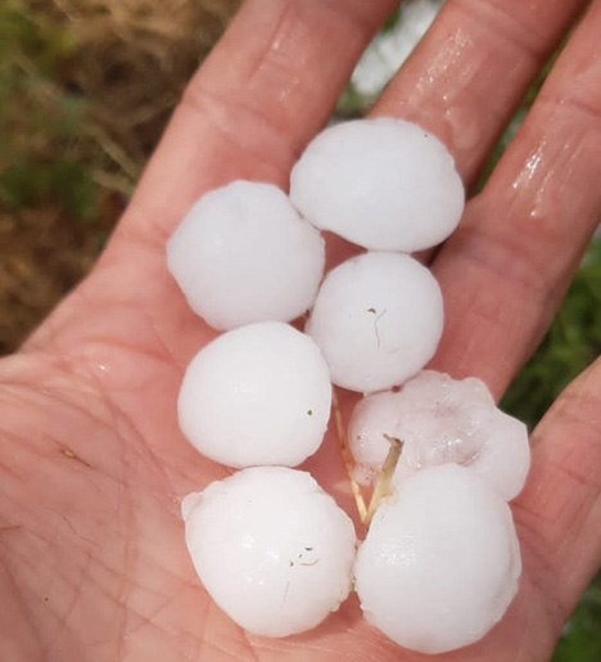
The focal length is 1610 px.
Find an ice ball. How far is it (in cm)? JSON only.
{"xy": [438, 562], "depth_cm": 23.2}
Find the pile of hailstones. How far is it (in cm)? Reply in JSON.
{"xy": [360, 350], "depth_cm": 25.3}
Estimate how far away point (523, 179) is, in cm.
27.8
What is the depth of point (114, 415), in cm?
25.2
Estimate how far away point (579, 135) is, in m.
0.277
